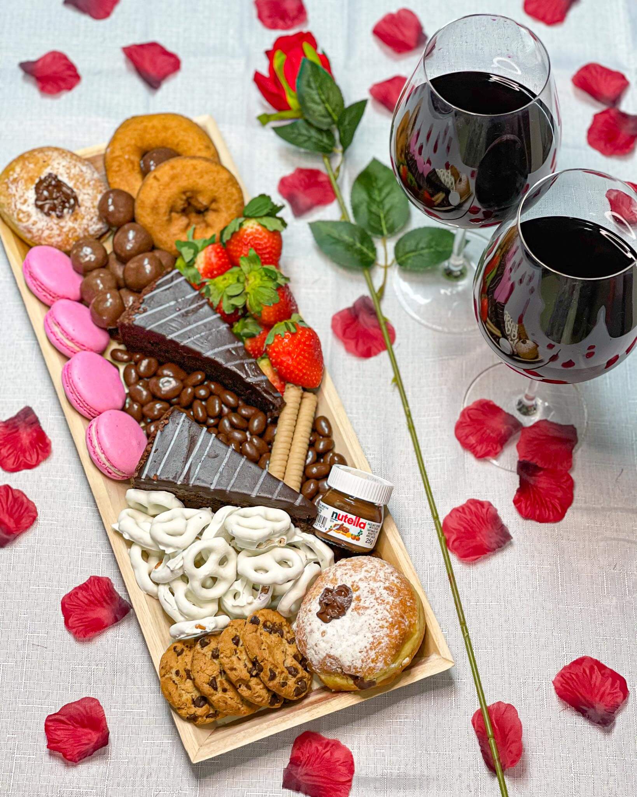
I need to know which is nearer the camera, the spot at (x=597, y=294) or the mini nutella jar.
The spot at (x=597, y=294).
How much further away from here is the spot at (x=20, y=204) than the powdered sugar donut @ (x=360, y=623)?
About 114 millimeters.
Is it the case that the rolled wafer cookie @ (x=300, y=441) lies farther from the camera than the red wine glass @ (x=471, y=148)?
Yes.
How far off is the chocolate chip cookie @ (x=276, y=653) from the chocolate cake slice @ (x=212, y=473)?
About 116 millimeters.
